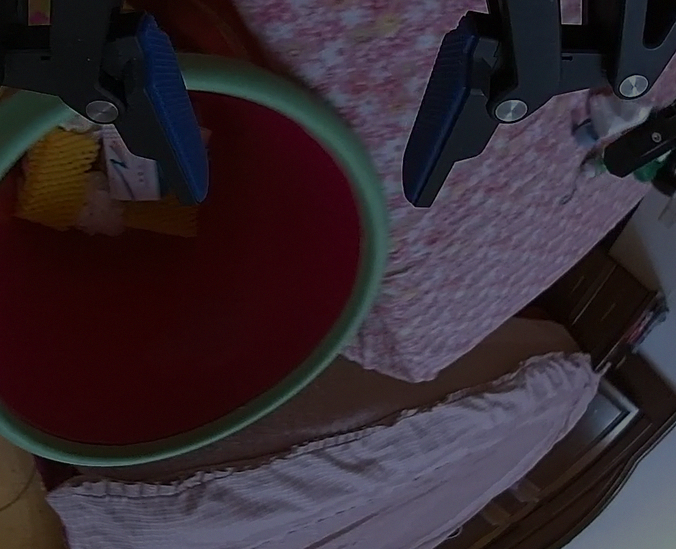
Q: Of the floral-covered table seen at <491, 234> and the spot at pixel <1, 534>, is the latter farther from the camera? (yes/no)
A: yes
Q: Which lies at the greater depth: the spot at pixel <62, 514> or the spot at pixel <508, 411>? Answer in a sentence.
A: Depth comparison of the spot at pixel <62, 514> and the spot at pixel <508, 411>: the farther is the spot at pixel <508, 411>.
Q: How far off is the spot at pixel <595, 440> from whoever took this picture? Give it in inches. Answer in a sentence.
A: The z-distance from the camera to the spot at pixel <595, 440> is 72.5 in.
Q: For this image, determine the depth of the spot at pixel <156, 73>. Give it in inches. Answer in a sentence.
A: The spot at pixel <156, 73> appears at a camera distance of 2.9 in.
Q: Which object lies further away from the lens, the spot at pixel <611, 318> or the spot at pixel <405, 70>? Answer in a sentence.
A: In this photo, of the spot at pixel <611, 318> and the spot at pixel <405, 70>, the more distant one is the spot at pixel <611, 318>.
